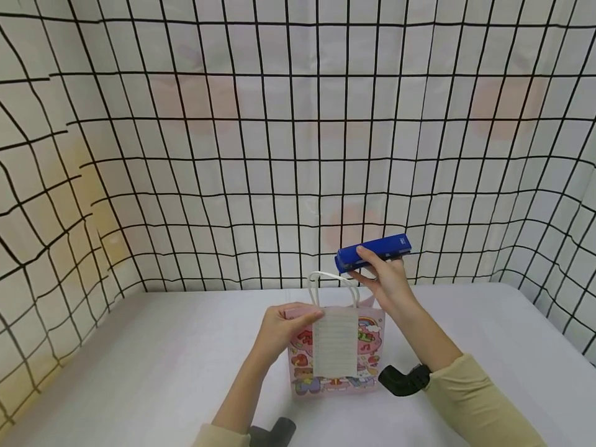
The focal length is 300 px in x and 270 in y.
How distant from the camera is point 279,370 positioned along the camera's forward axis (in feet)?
1.642

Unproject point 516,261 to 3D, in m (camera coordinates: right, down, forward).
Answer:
(0.576, 0.113, 0.738)

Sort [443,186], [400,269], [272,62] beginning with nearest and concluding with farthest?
1. [400,269]
2. [272,62]
3. [443,186]

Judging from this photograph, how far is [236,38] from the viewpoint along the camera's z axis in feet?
1.760

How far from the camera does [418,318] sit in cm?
36.7

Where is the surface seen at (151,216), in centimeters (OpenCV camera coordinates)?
(-33.3, -1.7, 72.1)

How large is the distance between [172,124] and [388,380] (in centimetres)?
60.6

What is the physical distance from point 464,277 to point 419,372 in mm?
492

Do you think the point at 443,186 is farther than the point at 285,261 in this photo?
No

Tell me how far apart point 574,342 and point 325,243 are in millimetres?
599

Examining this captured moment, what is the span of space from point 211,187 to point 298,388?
1.522 ft

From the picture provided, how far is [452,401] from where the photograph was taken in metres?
0.311

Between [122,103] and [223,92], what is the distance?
18.9cm

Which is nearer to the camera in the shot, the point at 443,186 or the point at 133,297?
the point at 443,186

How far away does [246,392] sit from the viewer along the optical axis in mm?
383

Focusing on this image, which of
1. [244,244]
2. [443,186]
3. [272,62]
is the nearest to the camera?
[272,62]

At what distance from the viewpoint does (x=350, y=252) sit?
1.569 ft

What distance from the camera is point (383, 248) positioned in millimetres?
462

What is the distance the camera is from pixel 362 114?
1.888ft

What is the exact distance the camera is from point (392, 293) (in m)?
0.390

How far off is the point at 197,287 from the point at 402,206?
0.561 meters

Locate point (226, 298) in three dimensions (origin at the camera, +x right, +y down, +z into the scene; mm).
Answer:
(-170, 201, 741)

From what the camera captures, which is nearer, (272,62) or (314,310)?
(314,310)
